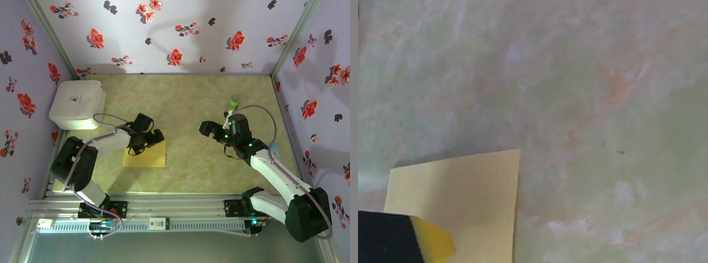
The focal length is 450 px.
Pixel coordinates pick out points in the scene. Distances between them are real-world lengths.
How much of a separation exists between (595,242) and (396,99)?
31.3 cm

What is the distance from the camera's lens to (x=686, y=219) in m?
0.237

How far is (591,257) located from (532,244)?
0.176 feet

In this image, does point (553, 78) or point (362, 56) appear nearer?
point (553, 78)

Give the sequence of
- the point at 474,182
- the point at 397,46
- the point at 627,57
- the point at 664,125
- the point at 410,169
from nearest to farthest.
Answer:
the point at 664,125 → the point at 627,57 → the point at 474,182 → the point at 410,169 → the point at 397,46

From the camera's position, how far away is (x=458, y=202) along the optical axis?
39.1cm

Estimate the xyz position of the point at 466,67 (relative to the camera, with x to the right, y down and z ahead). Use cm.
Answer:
(-6.0, -5.9, 42.3)

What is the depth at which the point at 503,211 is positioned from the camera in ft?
1.137

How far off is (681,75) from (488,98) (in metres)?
0.182

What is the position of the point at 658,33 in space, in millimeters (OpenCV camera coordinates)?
(79, -62, 274)

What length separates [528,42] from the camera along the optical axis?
0.365 m

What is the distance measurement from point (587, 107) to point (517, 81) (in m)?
0.081

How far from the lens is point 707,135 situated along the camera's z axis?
0.237 metres

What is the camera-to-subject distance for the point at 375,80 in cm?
55.8

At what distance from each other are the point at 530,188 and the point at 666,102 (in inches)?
4.79

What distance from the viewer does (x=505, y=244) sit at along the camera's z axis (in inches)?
13.28

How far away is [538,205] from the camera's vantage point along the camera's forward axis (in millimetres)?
321

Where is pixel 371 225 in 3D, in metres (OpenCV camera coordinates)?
(-0.094, 0.055, 0.280)

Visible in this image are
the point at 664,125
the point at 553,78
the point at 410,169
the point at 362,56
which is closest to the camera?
the point at 664,125

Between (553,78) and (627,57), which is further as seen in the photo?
(553,78)

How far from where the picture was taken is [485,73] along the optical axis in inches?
15.76

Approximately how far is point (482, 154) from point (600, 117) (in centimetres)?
12.3

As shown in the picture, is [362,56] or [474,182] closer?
[474,182]
